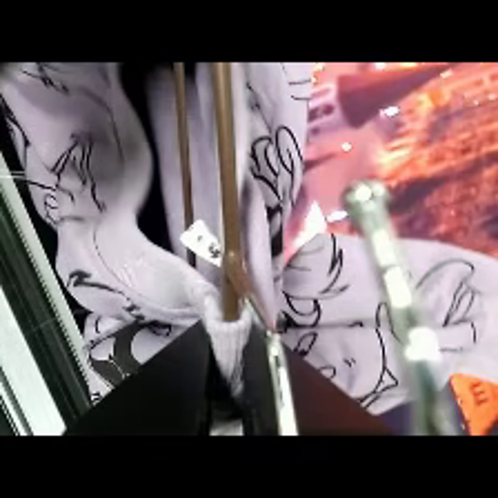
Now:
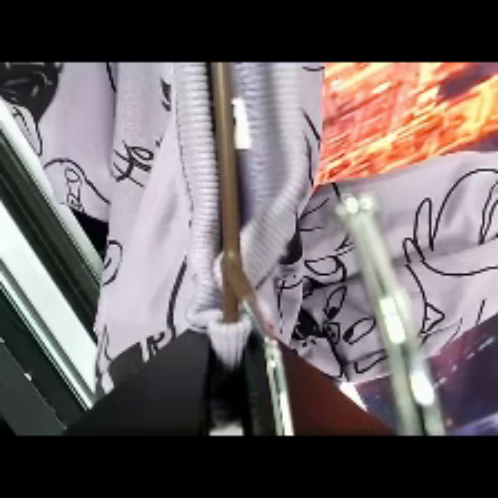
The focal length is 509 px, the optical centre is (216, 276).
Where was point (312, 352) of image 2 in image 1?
hidden
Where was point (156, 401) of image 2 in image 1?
on the gripper
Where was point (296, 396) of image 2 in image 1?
on the gripper
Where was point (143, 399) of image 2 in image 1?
on the gripper
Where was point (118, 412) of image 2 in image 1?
on the gripper
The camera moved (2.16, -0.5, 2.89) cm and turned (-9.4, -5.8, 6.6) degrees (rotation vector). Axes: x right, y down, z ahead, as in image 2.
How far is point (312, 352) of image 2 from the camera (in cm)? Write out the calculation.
Same point in image 1: hidden, so can't triangulate
Depth ≈ 35.6 cm
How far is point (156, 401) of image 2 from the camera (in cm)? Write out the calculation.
Same point in image 1: it moves with the camera, so can't triangulate
Depth ≈ 10.4 cm
